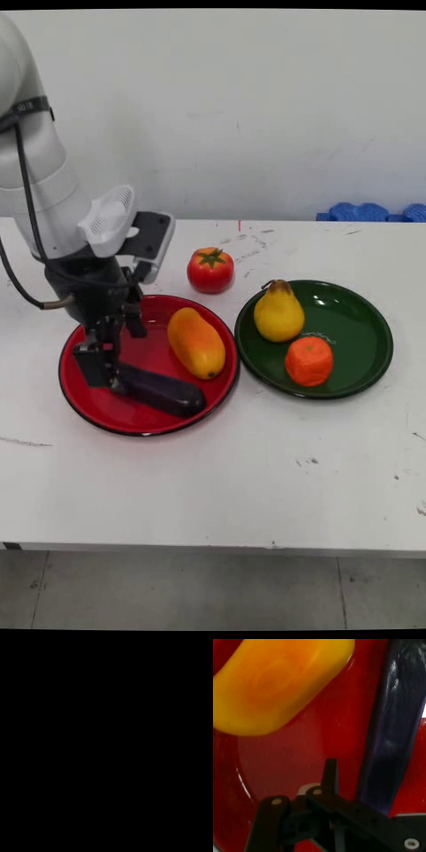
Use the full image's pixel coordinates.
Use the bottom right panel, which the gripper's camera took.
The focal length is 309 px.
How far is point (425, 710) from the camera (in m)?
0.253
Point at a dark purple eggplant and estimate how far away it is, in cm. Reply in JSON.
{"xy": [404, 698], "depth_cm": 21.7}
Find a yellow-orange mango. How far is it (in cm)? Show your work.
Position in the image: (275, 668)
Edge pixels: (244, 639), (308, 703)
Size in pixels = sqrt((308 - 244)^2 + (703 - 639)^2) = 91 px
Actual size: about 6.0 cm
Depth = focal length * actual size / size in pixels = 309 * 6.0 / 91 = 20.4 cm
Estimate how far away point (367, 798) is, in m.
0.232
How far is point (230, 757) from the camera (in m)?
0.254
